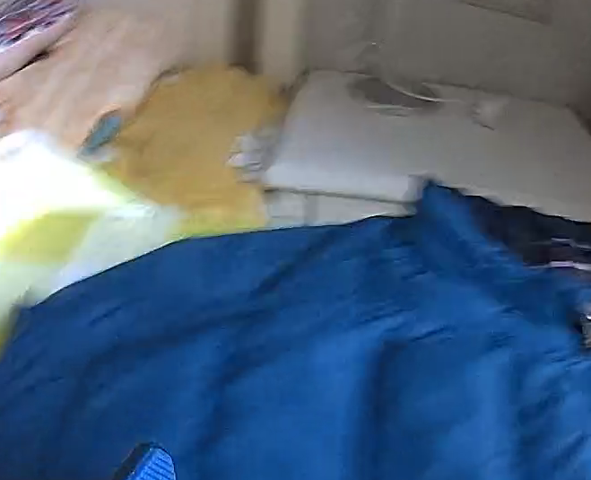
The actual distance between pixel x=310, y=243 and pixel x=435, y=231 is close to 6.8cm.
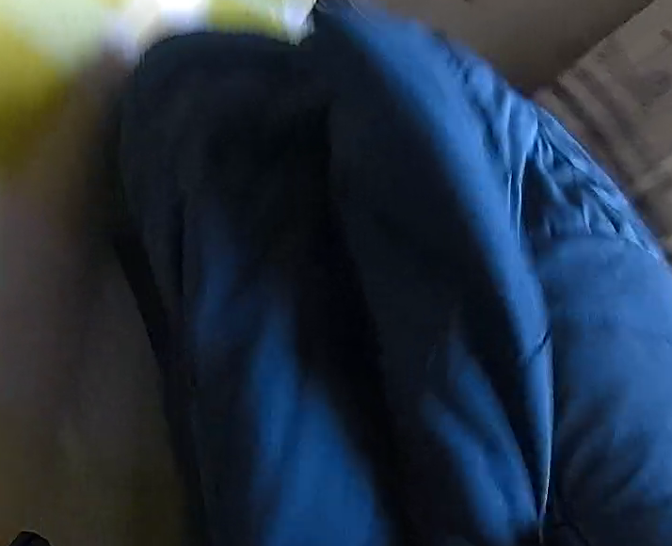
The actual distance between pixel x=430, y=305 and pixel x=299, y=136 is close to 5.2cm.
